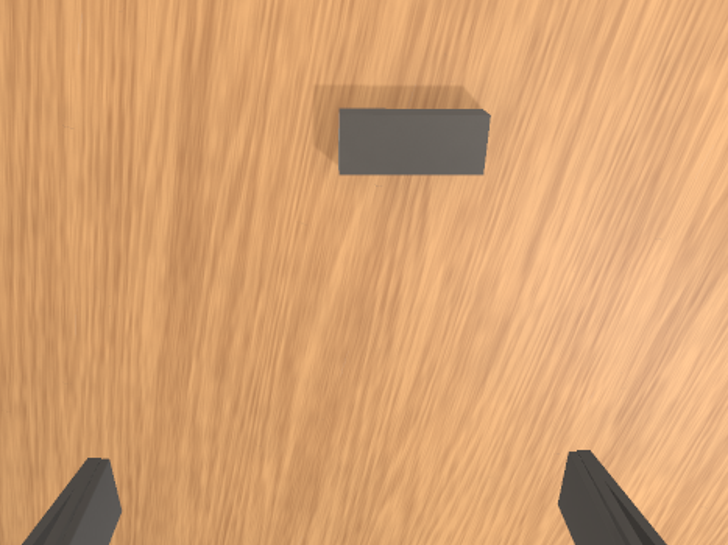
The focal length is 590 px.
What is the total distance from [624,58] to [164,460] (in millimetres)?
355

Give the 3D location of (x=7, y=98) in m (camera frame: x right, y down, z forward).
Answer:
(-0.173, -0.084, 0.276)

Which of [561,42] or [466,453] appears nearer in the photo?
[561,42]

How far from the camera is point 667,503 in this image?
0.43 m

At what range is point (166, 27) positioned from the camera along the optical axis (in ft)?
0.88

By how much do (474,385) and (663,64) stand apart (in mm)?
204

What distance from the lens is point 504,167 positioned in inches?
12.15

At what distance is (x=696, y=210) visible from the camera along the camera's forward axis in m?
0.33

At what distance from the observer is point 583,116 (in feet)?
0.98

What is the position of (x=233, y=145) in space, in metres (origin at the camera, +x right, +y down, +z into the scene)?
(-0.066, -0.064, 0.294)

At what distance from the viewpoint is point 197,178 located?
300 mm

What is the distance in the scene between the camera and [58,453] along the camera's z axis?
37.5 cm

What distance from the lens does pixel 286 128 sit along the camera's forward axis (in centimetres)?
29.2

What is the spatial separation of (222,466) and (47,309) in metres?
0.15

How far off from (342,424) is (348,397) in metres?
0.02
